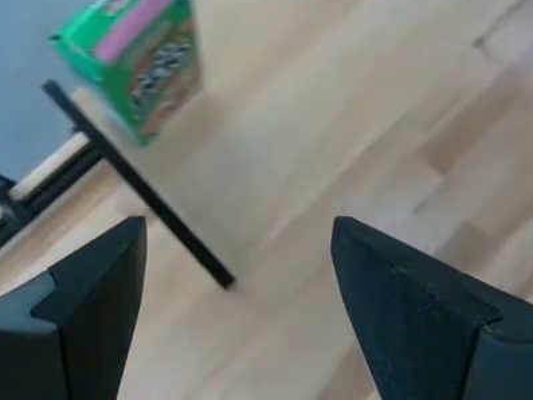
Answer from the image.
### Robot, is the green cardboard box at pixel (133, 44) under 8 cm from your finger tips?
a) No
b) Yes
a

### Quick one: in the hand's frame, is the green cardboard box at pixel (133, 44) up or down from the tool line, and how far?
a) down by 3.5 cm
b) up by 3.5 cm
b

